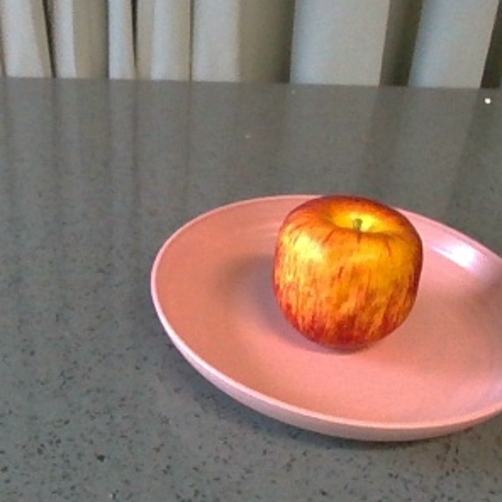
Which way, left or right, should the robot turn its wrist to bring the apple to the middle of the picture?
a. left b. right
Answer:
b
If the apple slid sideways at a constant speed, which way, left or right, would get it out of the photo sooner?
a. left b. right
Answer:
b
